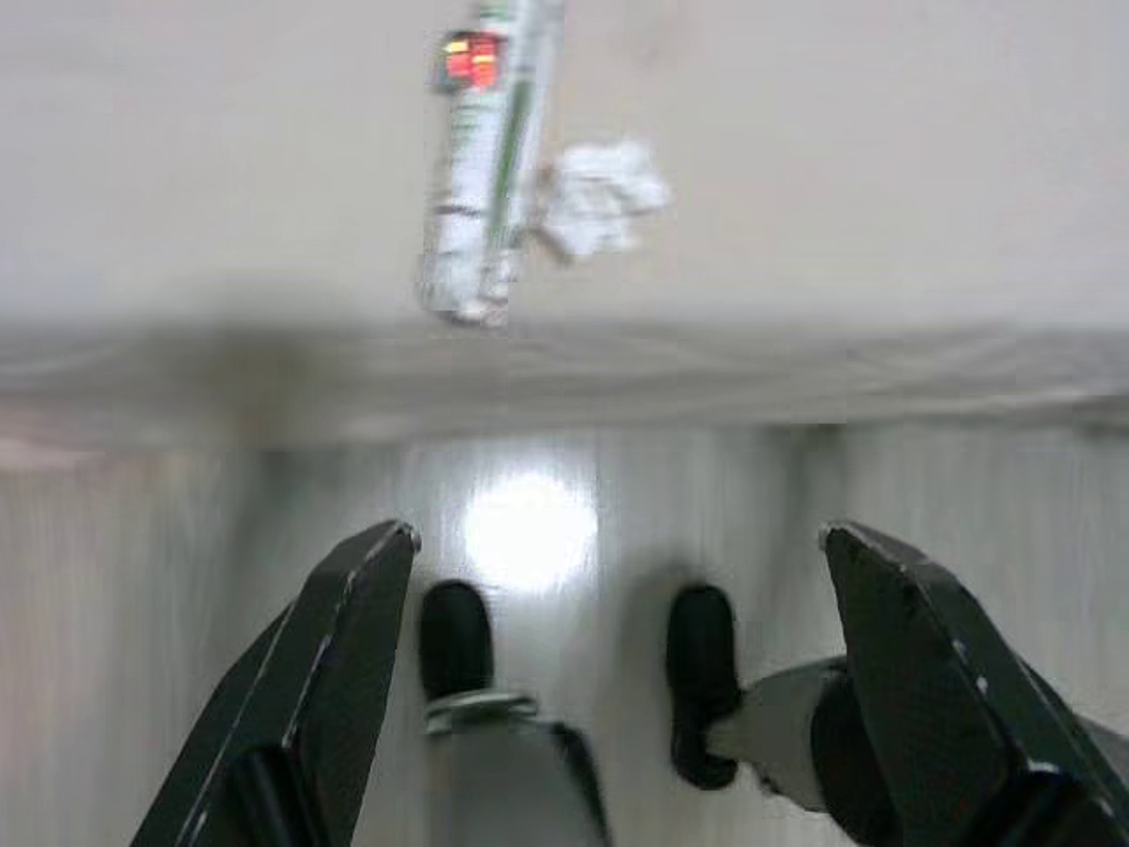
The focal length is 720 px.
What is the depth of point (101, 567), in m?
0.633
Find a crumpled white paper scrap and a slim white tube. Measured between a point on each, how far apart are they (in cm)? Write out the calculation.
Crumpled white paper scrap: at (600, 193), depth ≈ 27.5 cm
Slim white tube: at (485, 168), depth ≈ 27.1 cm
Gap in the image plane ≈ 4.4 cm
Depth gap = 27.5 - 27.1 = 0.4 cm
Total distance = √(gap in the image plane² + depth gap²) = √(4.4² + 0.4²) = 4.4 cm
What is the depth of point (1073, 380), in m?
0.412
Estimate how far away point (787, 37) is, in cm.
30.1
